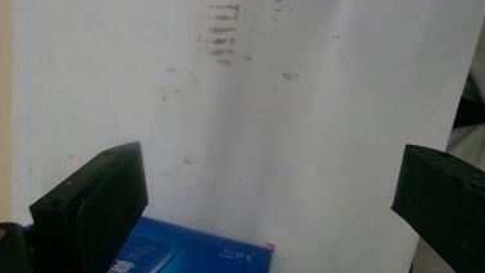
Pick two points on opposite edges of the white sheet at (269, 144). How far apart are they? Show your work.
True span ≈ 50.6 cm
Edge pixels: (13, 144), (445, 144)
Span in pixels = 445 − 13 = 432 px
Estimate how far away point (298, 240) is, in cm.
30.6
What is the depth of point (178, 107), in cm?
31.0
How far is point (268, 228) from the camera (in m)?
0.311
